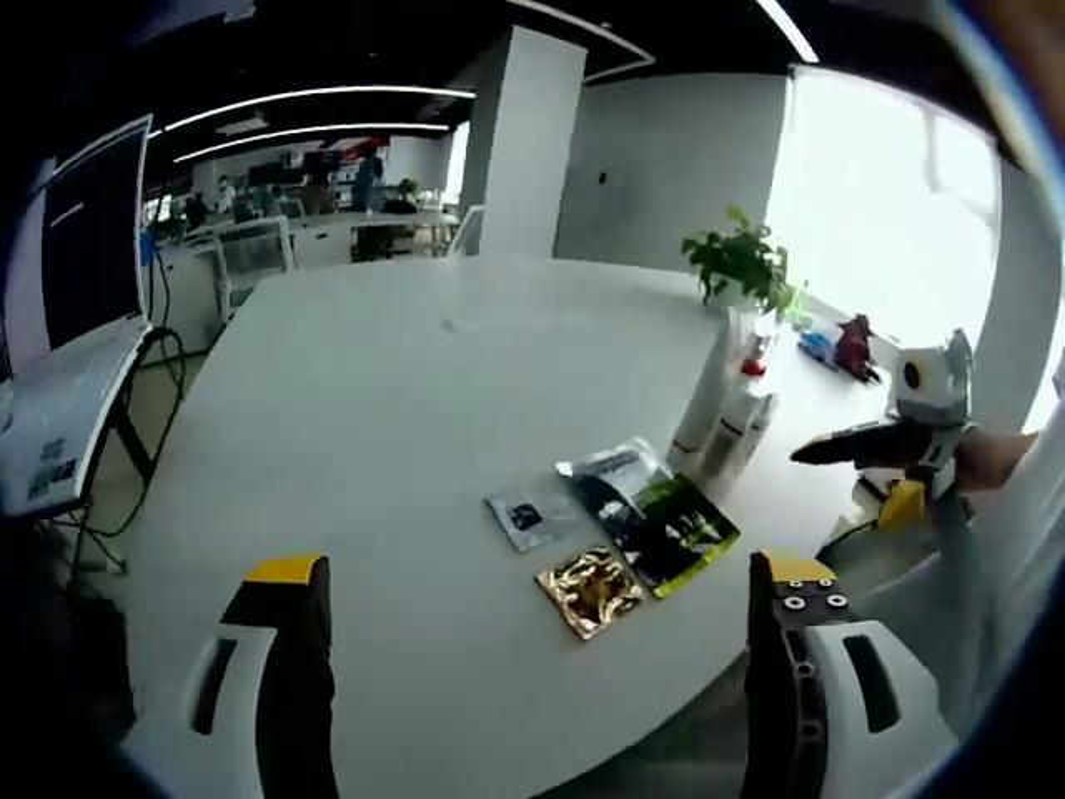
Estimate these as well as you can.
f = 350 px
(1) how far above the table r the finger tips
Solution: About 12.7 cm.
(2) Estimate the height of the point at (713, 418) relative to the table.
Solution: About 7.8 cm.
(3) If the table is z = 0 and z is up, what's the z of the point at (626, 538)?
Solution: About 0.0 cm.
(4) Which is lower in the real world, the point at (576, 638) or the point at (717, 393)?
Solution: The point at (576, 638).
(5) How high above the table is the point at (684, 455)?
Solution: About 2.6 cm.
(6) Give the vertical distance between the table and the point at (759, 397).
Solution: About 11.8 cm.
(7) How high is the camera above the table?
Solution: About 23.6 cm.
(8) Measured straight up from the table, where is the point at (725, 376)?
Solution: About 12.2 cm.
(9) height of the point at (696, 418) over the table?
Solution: About 7.2 cm.
